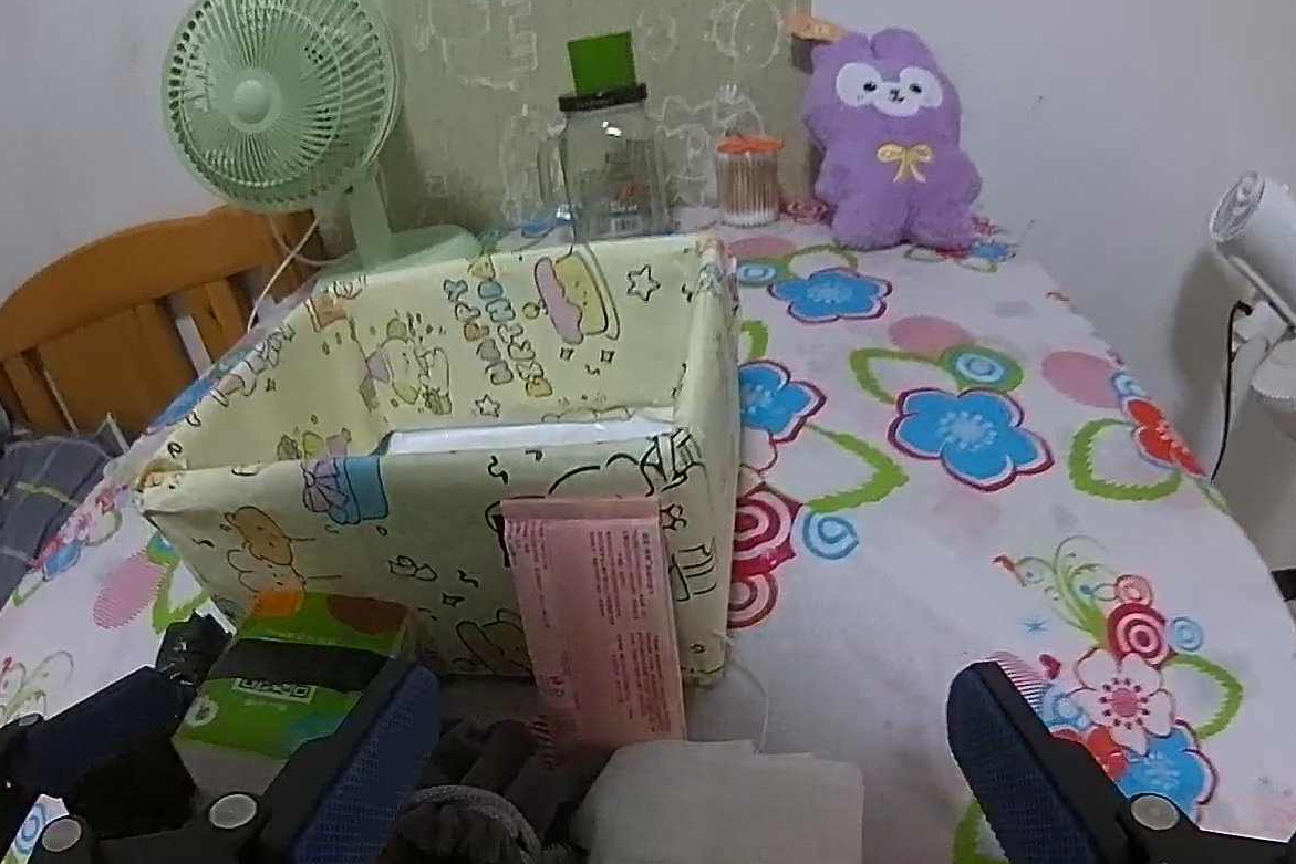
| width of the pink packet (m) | 0.040 |
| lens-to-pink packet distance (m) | 0.170 |
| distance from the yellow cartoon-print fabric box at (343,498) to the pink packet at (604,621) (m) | 0.079 |
